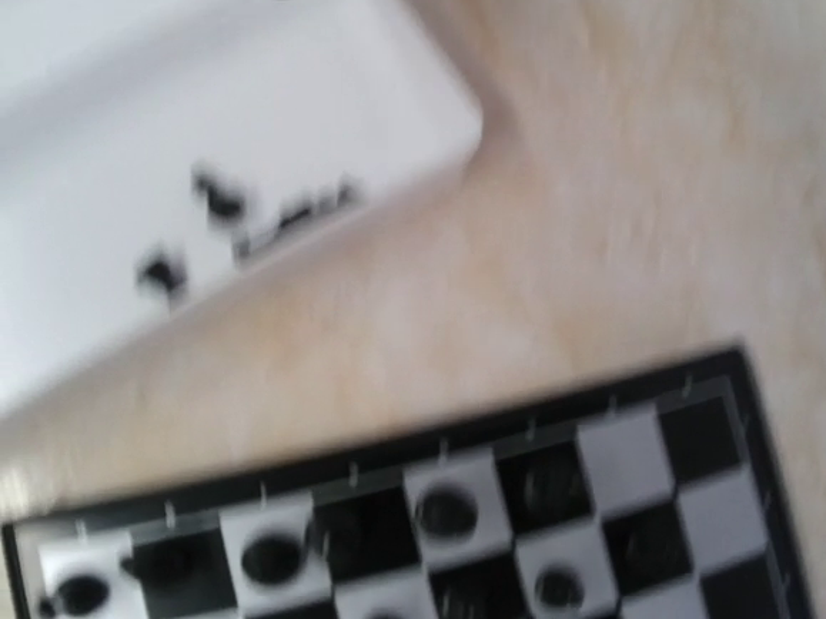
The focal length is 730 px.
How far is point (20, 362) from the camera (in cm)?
24.6
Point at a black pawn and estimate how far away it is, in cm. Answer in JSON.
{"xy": [445, 512], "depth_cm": 24.0}
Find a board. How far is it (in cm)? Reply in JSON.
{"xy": [625, 498], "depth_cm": 25.1}
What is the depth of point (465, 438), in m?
0.249
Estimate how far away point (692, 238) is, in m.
0.299
